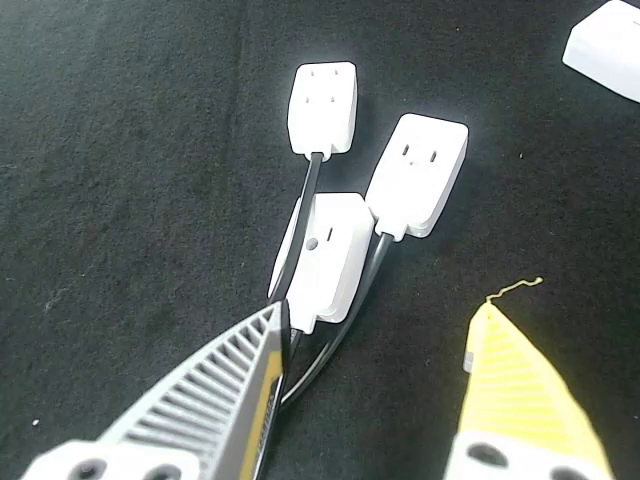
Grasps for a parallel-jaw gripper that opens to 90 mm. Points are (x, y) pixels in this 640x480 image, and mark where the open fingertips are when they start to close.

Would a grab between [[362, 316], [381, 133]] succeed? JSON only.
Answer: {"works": false, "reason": "slips"}

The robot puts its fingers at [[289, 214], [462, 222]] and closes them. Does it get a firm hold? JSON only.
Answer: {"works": true}

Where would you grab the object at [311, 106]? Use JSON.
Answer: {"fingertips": [[282, 202], [485, 196]]}

